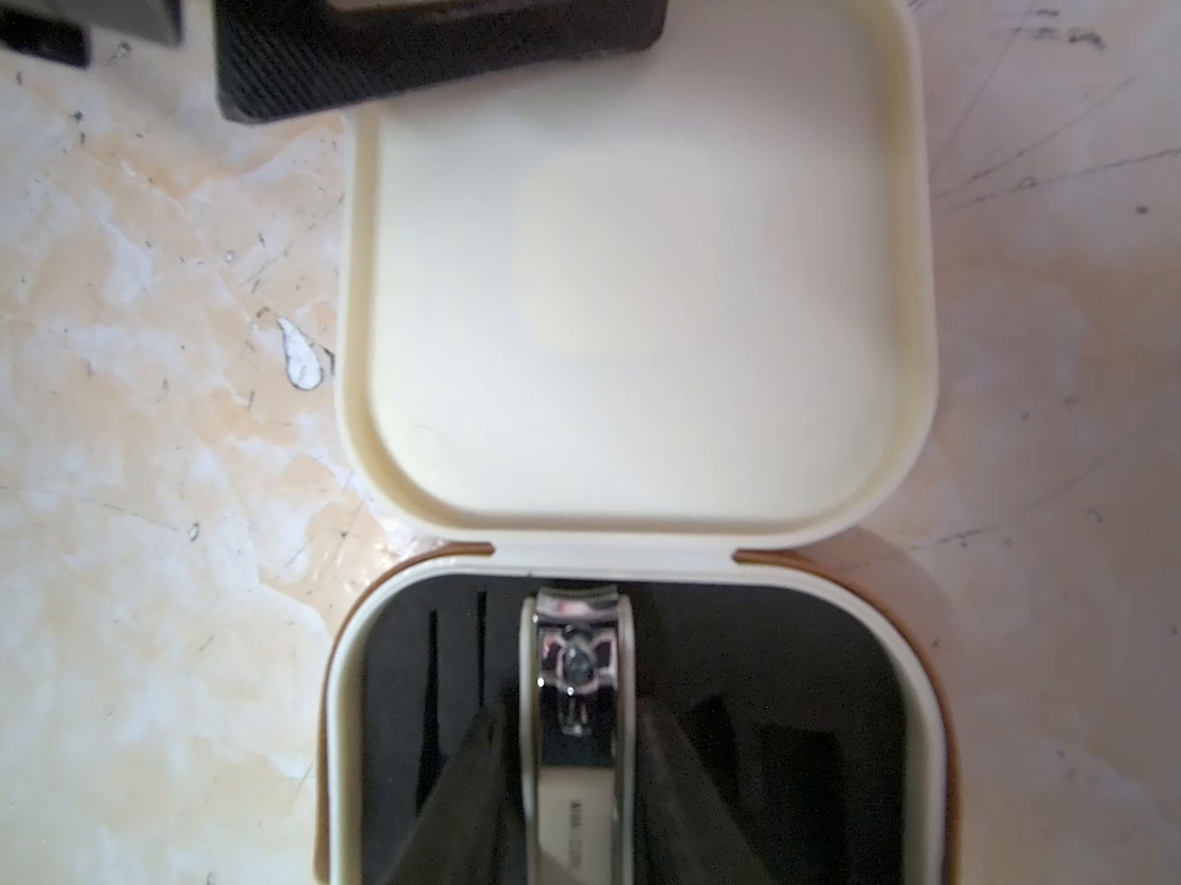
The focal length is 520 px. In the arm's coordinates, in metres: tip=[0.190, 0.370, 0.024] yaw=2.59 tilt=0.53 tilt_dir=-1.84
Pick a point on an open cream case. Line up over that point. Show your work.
Open cream case: at (637, 320)
Spot straight below the gripper: (562, 755)
Error right in the image ~ 0.013 m
Error up in the image ~ 0.076 m
Image right, in the arm's axes = (cos(yaw), sin(yaw)) = (cos(2.59), sin(2.59)) = (-0.852, 0.524)
Image up, in the arm's axes = (-sin(yaw), cos(yaw)) = (-0.524, -0.852)
Move = error right * image right + error up * image up = 0.013 * (-0.852, 0.524) + 0.076 * (-0.524, -0.852) = (-0.051, -0.058) m
Goal = tip + move = (0.190, 0.370) + (-0.051, -0.058) = (0.139, 0.312) m
Length of the move = sqrt((-0.051)**2 + (-0.058)**2) = 0.077 m
Lined up to begin with (within 0.02 m)? 0.077 >= 0.02, so no
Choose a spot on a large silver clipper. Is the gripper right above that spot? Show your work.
Large silver clipper: at (576, 666)
Spot straight below the gripper: (562, 755)
Error right in the image ~ 0.003 m
Error up in the image ~ 0.017 m
Image right, in the arm's axes = (cos(yaw), sin(yaw)) = (cos(2.59), sin(2.59)) = (-0.852, 0.524)
Image up, in the arm's axes = (-sin(yaw), cos(yaw)) = (-0.524, -0.852)
Move = error right * image right + error up * image up = 0.003 * (-0.852, 0.524) + 0.017 * (-0.524, -0.852) = (-0.011, -0.013) m
Goal = tip + move = (0.190, 0.370) + (-0.011, -0.013) = (0.179, 0.357) m
Length of the move = sqrt((-0.011)**2 + (-0.013)**2) = 0.017 m
Lined up (within 0.02 m)? 0.017 < 0.02, so yes
